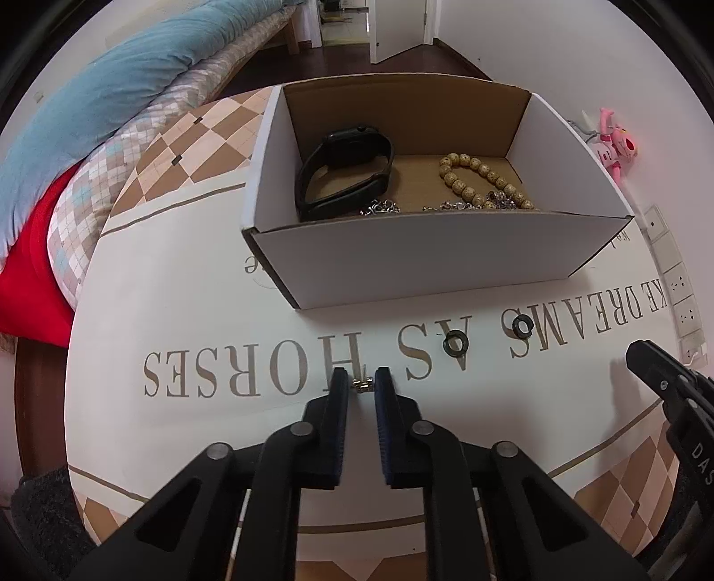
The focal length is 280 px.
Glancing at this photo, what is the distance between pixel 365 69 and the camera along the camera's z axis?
1.107 meters

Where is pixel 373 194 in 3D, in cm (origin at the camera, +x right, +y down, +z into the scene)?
(0.9, -6.8, 16.2)

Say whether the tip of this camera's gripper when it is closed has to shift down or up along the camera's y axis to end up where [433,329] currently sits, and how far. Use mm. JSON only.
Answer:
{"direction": "up", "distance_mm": 21}

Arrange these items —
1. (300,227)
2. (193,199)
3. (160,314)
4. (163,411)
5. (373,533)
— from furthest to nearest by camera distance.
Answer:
(193,199) → (160,314) → (163,411) → (373,533) → (300,227)

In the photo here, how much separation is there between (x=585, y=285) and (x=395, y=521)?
19.3 centimetres

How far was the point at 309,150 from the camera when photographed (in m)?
0.171

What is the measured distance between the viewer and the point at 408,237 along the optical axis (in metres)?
0.093

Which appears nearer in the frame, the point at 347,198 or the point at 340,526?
the point at 340,526

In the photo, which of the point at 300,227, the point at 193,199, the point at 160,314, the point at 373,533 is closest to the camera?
the point at 300,227

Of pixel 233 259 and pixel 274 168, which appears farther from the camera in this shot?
pixel 233 259

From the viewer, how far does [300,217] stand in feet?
0.511

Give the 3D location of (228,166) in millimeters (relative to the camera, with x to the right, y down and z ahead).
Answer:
(-115, -120, 199)

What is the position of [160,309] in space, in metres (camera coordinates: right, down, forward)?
(-0.135, 0.004, 0.152)

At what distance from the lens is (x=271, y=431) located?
12.4 cm

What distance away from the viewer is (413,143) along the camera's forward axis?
0.177 metres

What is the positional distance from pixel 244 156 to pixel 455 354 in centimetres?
22.8

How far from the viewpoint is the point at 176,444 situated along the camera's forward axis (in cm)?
12.0

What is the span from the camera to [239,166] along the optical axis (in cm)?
19.7

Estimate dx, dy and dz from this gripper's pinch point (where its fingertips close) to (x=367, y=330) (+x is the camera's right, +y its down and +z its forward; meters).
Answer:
(0.005, -0.021, 0.012)

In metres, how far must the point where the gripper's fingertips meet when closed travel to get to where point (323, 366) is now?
0.019

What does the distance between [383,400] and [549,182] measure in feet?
0.597

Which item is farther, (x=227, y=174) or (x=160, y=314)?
(x=227, y=174)

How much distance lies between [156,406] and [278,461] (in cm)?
12.5

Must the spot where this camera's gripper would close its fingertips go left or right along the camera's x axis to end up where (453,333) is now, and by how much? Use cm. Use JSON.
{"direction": "right", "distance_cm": 5.0}

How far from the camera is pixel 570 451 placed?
0.356 ft

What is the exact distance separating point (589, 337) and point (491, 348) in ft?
0.263

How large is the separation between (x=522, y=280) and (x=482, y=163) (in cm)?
9.9
